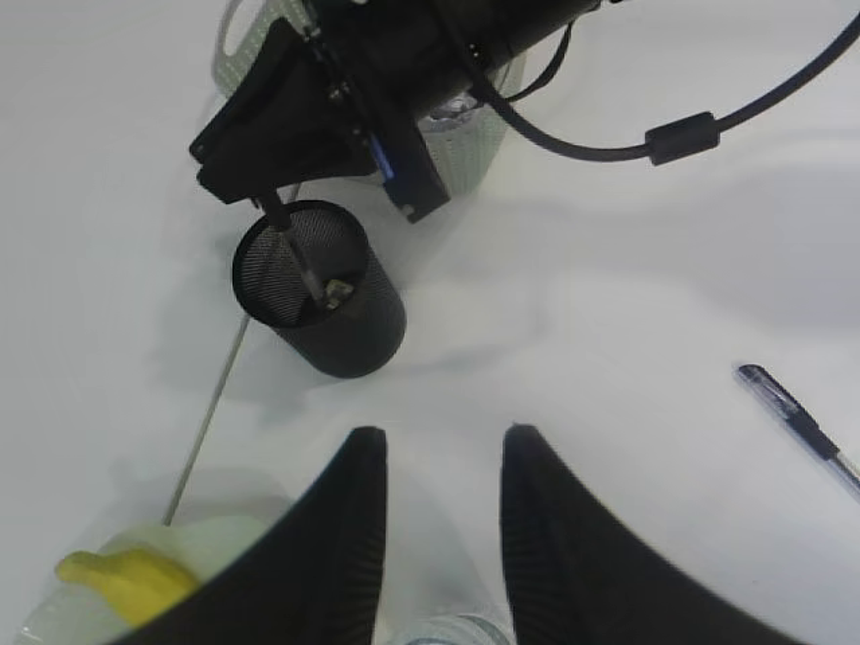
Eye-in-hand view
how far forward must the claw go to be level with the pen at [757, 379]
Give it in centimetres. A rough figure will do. ~26 centimetres
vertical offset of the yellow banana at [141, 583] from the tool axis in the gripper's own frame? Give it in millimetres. down: 205 millimetres
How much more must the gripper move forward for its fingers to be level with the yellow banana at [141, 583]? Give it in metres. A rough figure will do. ~0.18 metres
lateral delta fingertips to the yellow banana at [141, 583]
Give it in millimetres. left: 162 millimetres
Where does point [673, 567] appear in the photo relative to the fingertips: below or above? below
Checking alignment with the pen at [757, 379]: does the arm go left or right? right
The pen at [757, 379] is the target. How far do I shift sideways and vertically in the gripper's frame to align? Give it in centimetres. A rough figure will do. right: 19 centimetres, then down: 12 centimetres
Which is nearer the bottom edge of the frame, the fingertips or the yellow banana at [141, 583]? the yellow banana at [141, 583]
